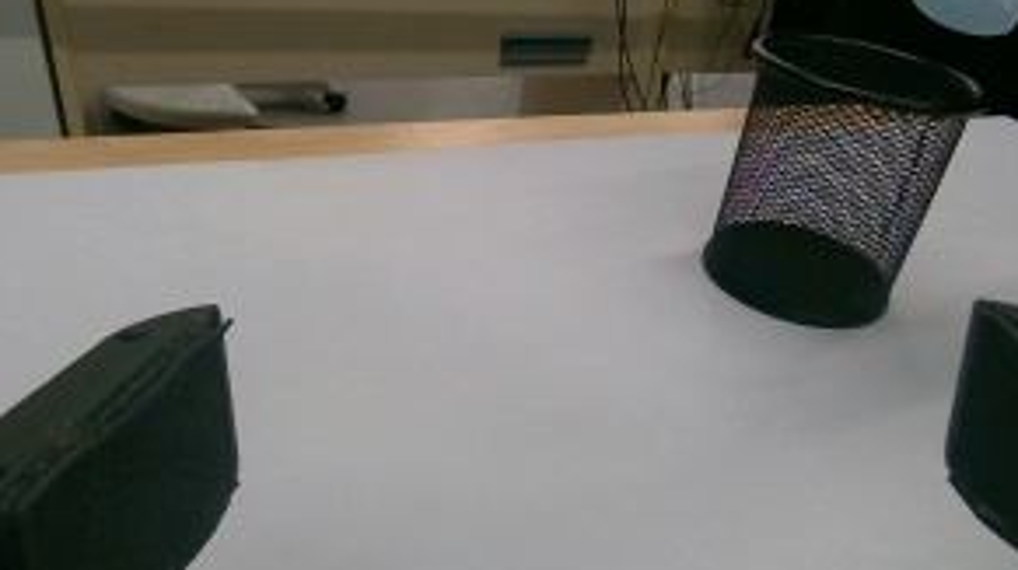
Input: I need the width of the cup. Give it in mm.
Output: 74
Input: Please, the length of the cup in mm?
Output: 124
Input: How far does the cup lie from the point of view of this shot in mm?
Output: 265
